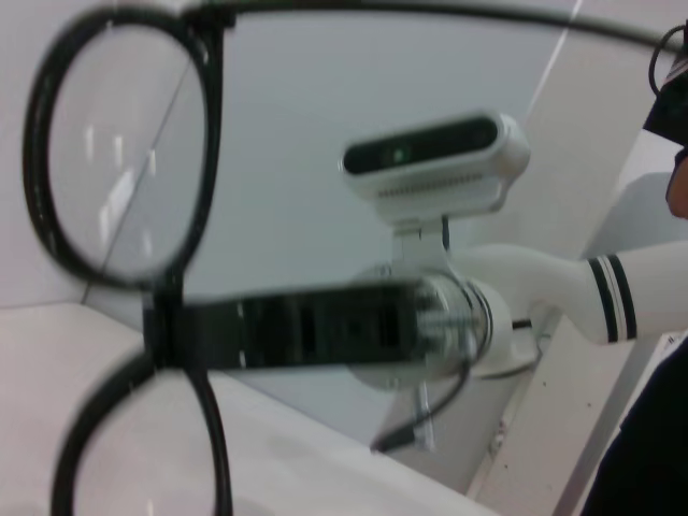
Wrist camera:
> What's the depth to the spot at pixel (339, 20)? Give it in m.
0.766 meters.
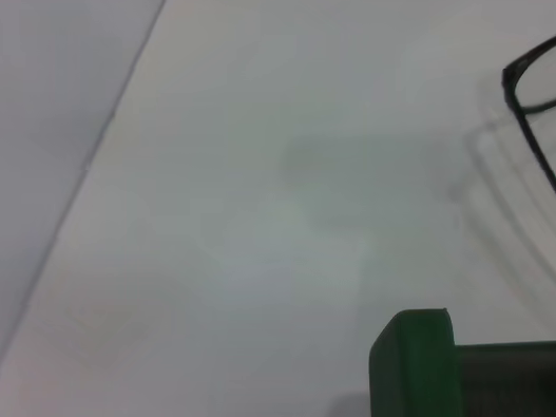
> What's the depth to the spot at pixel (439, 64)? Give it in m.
0.381 meters.
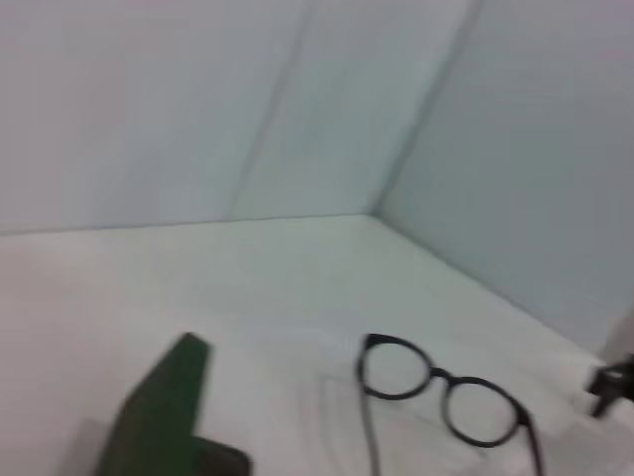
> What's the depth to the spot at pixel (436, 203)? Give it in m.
0.969 meters.
